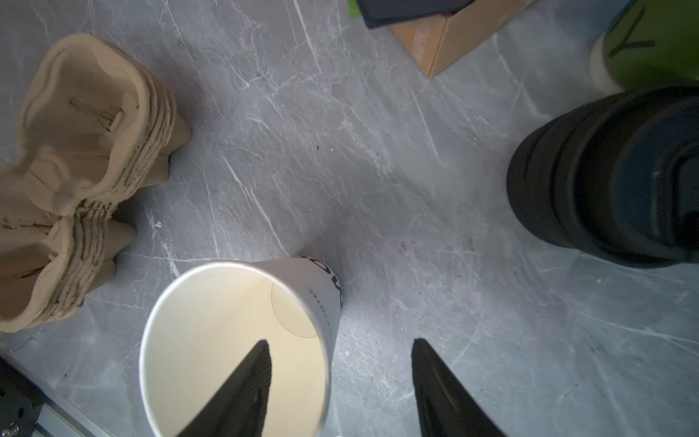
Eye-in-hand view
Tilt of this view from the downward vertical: 8°
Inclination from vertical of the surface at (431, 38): 1°
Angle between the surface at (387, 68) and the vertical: 90°
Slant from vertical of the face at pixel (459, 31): 0°
